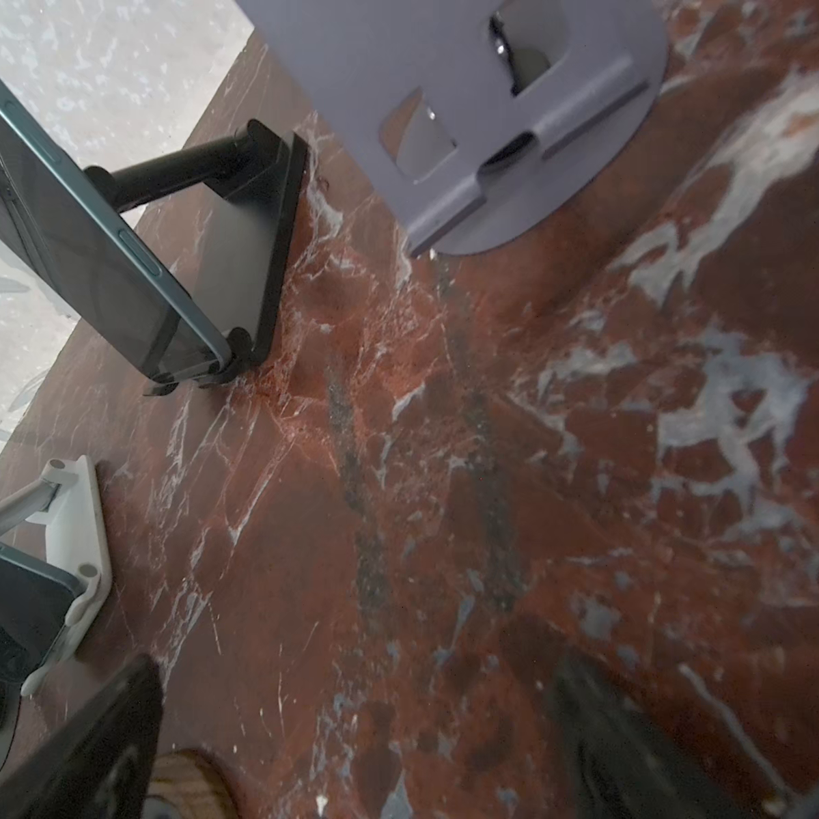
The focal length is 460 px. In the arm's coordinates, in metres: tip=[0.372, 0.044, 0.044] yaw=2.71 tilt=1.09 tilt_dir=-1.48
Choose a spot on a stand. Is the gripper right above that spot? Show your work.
Stand: at (187, 781)
Going straight down, the gripper lands at: (439, 667)
Gap right in the picture ≈ -0.101 m
Gap up in the picture ≈ -0.037 m
Picture right, in the arm's axes = (cos(yaw), sin(yaw)) = (cos(2.71), sin(2.71)) = (-0.908, 0.418)
Picture up, in the arm's axes = (-sin(yaw), cos(yaw)) = (-0.418, -0.908)
Move = gap right · picture right + gap up · picture up = -0.101 · (-0.908, 0.418) + (-0.037) · (-0.418, -0.908) = (0.107, -0.009) m
Goal = tip + move = (0.372, 0.044) + (0.107, -0.009) = (0.479, 0.035) m
Length of the move = √(0.107² + (-0.009)²) = 0.107 m
Lined up (within 0.02 m)? 0.107 ≥ 0.02, so no
